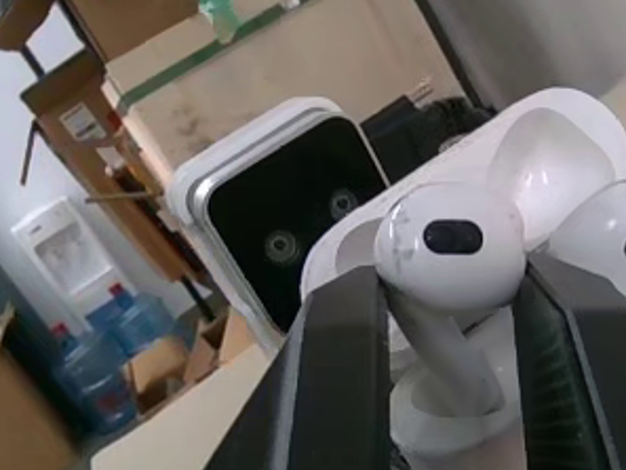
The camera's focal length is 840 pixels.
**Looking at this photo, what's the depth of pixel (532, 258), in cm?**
Roughly 10 centimetres

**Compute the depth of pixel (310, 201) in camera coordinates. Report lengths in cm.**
Roughly 19 centimetres

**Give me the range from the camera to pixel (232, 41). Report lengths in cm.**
Roughly 111 centimetres

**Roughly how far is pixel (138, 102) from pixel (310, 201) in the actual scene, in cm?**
Roughly 92 centimetres

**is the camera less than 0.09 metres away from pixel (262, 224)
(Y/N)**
N

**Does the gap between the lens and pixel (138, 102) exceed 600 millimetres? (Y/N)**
Y

